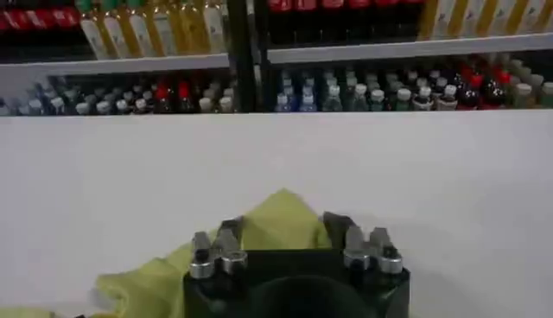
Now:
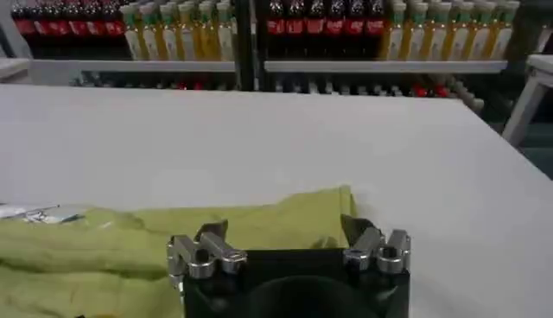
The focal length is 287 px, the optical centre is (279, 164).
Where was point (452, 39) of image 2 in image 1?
[525, 2]
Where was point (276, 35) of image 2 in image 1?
[281, 14]
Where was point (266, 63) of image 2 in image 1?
[269, 53]
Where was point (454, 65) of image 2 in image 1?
[526, 39]
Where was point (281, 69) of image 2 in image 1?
[289, 60]
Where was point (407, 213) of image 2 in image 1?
out of view
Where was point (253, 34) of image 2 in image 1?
[251, 13]
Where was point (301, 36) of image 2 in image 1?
[316, 13]
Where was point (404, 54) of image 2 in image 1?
[457, 28]
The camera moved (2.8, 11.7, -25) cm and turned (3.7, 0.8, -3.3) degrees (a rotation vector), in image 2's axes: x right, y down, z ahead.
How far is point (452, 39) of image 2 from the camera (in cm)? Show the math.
In image 1: (525, 2)
Lens distortion: small
Without the rotation = (525, 2) rotated by (-3.7, -0.8, 3.3) degrees = (519, 41)
Disparity in x = 519 - 452 = 67 px
Pixels from centre = 519 - 279 = 240 px
Depth = (focal length · move right - pixels from centre · move ahead) / disparity = (287 · 2.8 - 240 · (-25)) / 67 = (803.6 - (-6000)) / 67 = 6803.6 / 67 = 101.5 cm
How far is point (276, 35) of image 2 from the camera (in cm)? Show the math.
In image 1: (281, 14)
Lens distortion: small
Without the rotation = (281, 14) rotated by (-3.7, -0.8, 3.3) degrees = (285, 37)
Disparity in x = 285 - 276 = 9 px, too small to triangulate
Estimated depth ≈ 106.2 cm
